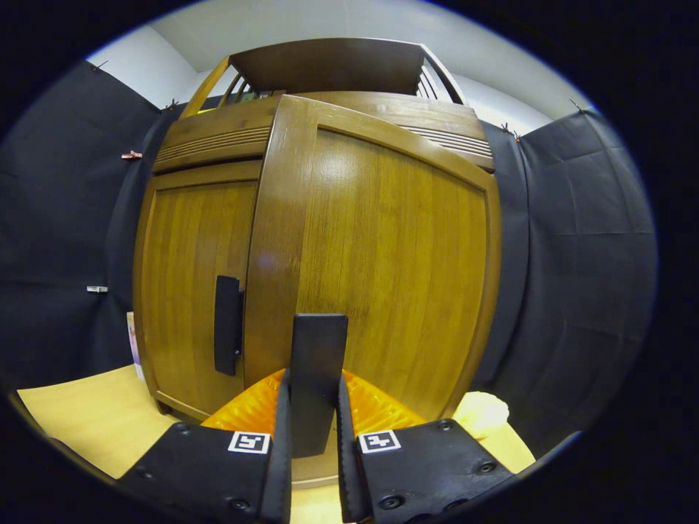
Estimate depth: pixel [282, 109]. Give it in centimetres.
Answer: 13.5
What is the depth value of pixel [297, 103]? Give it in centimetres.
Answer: 14.1
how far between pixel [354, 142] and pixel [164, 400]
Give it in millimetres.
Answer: 574
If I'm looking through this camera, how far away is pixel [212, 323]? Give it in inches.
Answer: 10.7
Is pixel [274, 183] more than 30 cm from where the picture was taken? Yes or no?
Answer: No
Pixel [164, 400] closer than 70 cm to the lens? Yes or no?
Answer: Yes
